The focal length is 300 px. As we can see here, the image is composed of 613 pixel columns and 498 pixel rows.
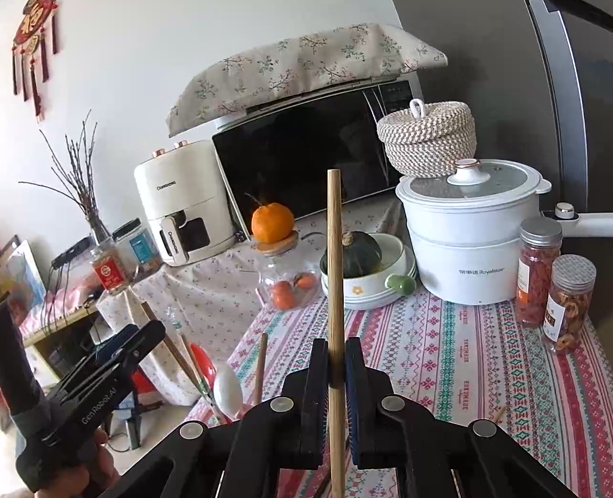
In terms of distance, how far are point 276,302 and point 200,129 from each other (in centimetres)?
57.9

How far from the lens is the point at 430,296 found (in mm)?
453

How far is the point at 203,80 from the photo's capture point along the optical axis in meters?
0.493

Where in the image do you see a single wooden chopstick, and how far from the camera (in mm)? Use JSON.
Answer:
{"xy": [335, 270], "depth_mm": 118}

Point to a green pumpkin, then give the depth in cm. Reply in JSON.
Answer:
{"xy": [360, 270], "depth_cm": 46.0}

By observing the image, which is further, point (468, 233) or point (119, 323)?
point (119, 323)

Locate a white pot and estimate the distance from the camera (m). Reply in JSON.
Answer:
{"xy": [473, 242], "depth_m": 0.332}

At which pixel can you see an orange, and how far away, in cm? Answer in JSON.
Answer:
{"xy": [273, 223], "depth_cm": 51.8}

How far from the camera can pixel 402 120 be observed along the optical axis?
429 mm

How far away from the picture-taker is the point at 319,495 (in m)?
0.224

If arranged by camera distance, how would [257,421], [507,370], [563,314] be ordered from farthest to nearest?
[507,370]
[563,314]
[257,421]

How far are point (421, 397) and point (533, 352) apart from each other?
0.161 m

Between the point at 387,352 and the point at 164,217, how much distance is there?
58.6 cm

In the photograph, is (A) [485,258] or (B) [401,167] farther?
(B) [401,167]

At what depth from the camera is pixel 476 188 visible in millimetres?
349

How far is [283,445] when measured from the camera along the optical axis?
64 millimetres

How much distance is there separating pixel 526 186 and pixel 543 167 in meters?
0.245

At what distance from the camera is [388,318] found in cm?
44.4

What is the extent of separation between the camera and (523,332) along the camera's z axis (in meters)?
0.308

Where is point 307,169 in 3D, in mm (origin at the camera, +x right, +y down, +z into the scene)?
(-1, -168, 612)

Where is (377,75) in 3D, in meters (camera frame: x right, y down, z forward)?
(0.135, -0.361, 0.520)
